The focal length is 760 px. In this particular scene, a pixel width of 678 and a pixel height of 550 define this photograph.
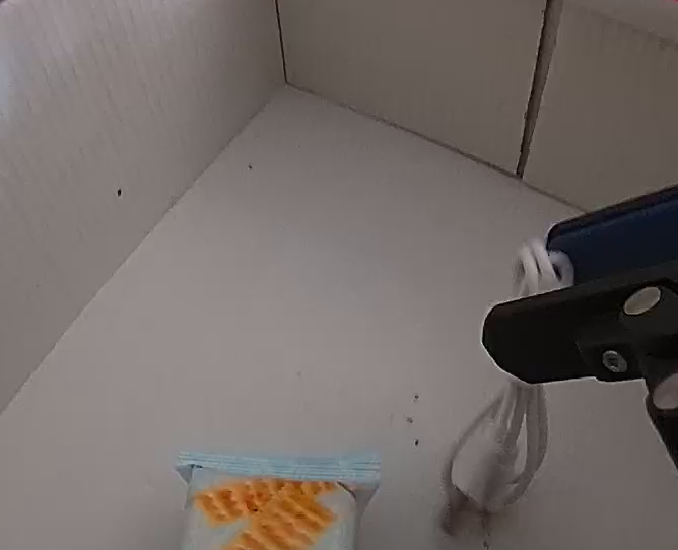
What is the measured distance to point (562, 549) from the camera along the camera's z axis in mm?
195

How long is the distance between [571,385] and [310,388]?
0.081 metres

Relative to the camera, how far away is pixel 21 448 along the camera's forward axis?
0.705ft

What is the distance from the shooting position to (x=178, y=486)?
0.682 ft

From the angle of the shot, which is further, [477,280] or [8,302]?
[477,280]

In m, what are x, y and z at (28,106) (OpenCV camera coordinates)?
(-0.080, -0.047, 0.188)

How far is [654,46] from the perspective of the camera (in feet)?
0.647

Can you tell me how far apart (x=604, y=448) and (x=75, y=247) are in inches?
6.79

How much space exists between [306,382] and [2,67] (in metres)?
0.125

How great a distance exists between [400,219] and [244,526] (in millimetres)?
138

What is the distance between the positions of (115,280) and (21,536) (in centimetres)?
9.1

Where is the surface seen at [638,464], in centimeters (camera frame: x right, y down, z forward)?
(9.0, 5.3, 21.0)

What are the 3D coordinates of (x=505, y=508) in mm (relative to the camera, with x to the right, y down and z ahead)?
(48, 64, 202)

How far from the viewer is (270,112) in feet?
0.964

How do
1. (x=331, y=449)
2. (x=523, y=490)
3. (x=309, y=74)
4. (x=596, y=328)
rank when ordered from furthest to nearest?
(x=309, y=74) > (x=331, y=449) > (x=523, y=490) > (x=596, y=328)

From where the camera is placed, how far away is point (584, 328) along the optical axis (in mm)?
136

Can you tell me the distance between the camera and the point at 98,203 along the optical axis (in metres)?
0.231

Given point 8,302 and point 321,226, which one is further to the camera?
point 321,226

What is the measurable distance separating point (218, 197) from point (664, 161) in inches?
5.99

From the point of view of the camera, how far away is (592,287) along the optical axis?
0.436 feet

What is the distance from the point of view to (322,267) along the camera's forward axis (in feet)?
0.824

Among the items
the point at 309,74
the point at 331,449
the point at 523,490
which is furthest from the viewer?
the point at 309,74

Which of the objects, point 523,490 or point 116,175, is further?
point 116,175
